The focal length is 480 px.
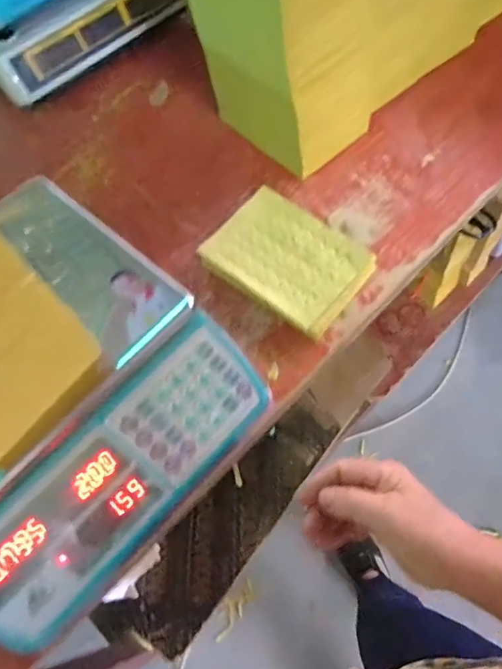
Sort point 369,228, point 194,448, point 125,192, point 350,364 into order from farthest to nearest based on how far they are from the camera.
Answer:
point 350,364, point 125,192, point 369,228, point 194,448

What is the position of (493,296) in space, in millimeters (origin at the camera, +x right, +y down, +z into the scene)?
(748, -117, 1402)

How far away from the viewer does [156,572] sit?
36.11 inches

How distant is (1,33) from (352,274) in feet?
1.774

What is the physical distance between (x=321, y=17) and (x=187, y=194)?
0.243m

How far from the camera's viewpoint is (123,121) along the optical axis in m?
0.685

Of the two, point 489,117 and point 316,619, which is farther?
point 316,619

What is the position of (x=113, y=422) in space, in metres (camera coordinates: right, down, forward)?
(-0.114, 0.075, 0.414)

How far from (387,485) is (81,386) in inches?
10.33

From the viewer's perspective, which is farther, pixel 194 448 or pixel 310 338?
pixel 310 338

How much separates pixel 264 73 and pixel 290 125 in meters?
0.058

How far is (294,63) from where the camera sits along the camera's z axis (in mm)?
489

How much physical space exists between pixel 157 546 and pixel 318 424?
39.4 centimetres

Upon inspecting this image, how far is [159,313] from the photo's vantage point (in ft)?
1.400

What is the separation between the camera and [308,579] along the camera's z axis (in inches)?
44.91

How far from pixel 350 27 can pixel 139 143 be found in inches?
11.90

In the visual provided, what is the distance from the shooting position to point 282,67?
0.502m

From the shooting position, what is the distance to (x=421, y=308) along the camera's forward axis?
3.485 ft

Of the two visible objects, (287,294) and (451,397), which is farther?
(451,397)

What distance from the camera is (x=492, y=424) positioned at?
130.5 cm

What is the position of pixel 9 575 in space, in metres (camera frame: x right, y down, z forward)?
(-0.187, 0.189, 0.385)

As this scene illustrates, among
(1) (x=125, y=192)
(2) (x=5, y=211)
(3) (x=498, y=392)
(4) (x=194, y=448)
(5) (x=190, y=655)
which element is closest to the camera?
(4) (x=194, y=448)

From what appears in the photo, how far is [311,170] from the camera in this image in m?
0.589
